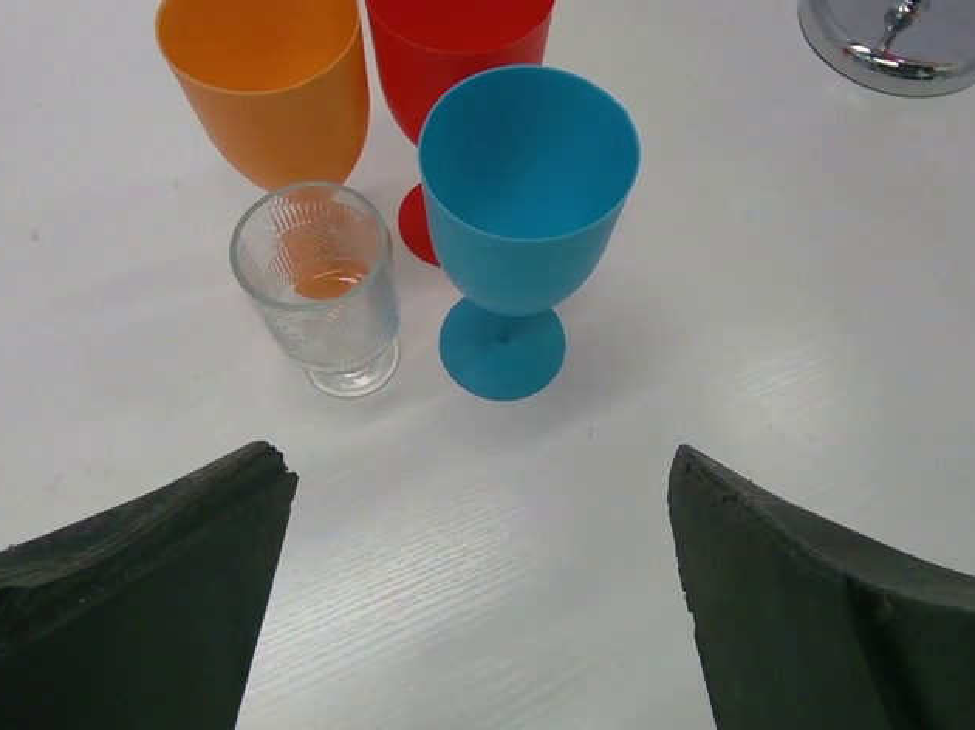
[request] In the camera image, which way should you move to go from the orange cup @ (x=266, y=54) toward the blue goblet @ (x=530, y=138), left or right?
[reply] right
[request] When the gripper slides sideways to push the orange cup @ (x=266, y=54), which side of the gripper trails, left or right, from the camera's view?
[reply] right
